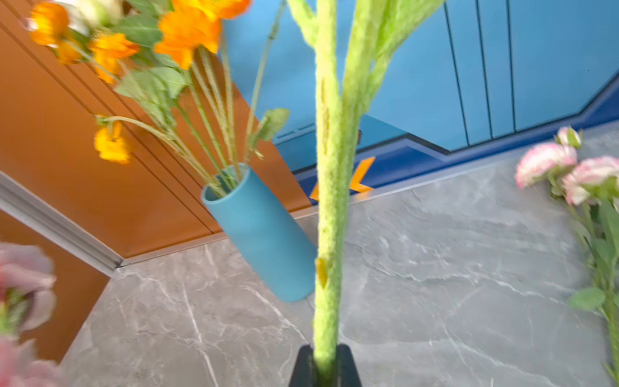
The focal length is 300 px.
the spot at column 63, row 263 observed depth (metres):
0.801
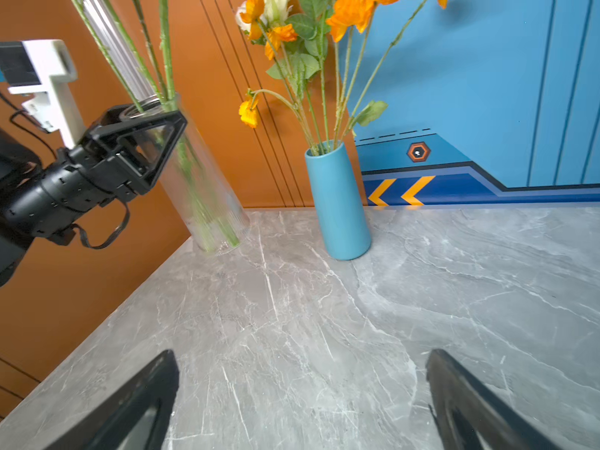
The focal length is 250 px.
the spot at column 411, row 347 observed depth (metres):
0.355
